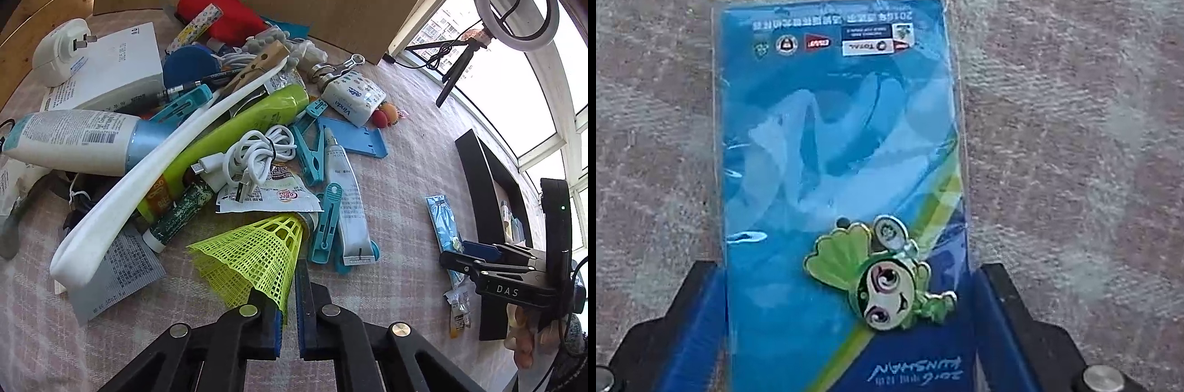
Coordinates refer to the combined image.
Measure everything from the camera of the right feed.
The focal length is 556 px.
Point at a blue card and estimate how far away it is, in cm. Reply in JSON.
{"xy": [847, 179], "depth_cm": 12.0}
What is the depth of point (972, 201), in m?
0.127
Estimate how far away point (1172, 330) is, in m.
0.118
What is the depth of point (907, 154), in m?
0.121
